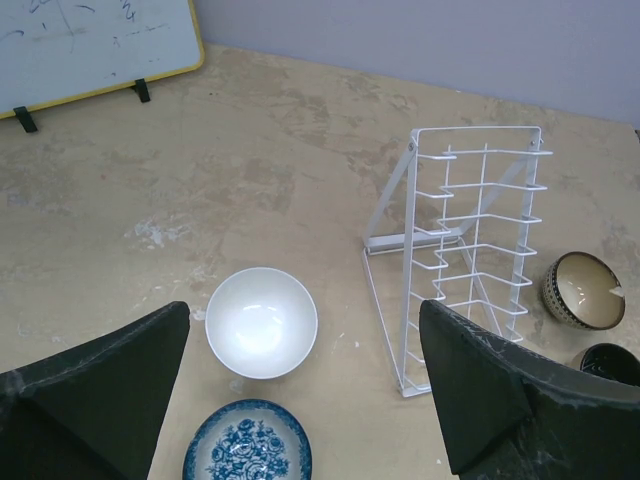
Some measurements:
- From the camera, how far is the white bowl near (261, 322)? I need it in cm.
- Roughly 44.2 cm from the viewpoint.
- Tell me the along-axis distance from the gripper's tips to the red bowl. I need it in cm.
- There isn't a red bowl in this view.
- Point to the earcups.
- The camera can't see the earcups from here.
